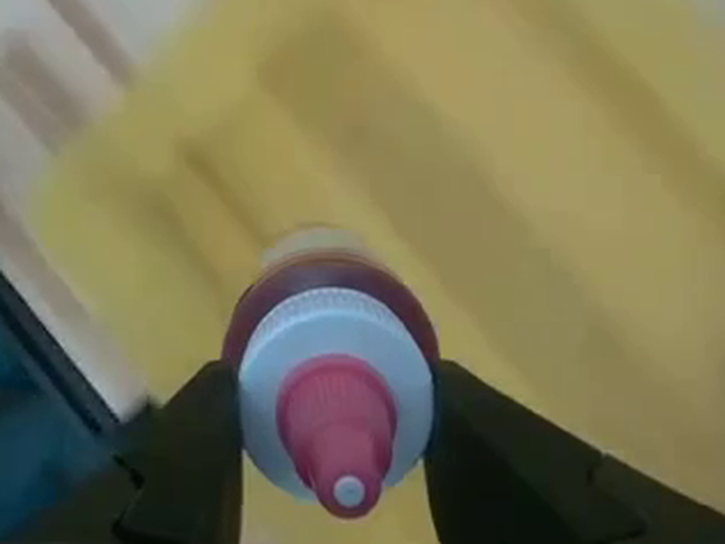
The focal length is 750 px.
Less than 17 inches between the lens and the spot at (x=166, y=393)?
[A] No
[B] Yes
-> B
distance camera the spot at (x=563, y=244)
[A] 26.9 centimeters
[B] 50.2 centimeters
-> A
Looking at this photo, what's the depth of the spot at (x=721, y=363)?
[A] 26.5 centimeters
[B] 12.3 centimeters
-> A
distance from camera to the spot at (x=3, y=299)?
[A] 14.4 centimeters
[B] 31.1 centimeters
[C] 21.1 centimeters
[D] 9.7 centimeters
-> B
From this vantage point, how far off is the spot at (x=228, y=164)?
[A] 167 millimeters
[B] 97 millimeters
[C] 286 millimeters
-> C
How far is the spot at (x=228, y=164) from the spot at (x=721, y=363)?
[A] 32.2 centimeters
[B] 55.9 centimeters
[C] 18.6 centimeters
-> C
